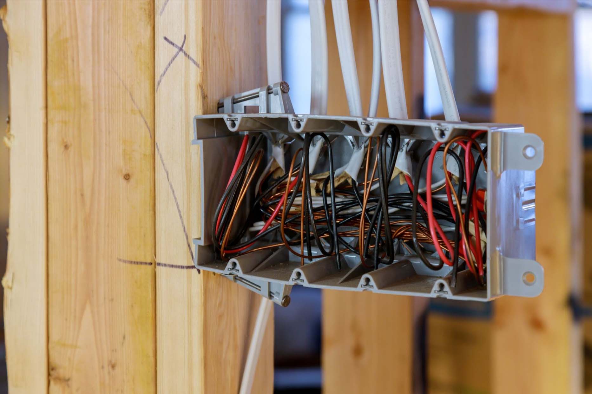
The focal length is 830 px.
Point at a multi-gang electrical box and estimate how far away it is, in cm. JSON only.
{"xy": [365, 200], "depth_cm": 49.7}
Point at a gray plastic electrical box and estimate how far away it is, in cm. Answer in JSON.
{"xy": [393, 277], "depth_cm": 49.4}
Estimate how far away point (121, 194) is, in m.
0.565
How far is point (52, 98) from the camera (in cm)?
57.2
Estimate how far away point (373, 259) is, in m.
0.512
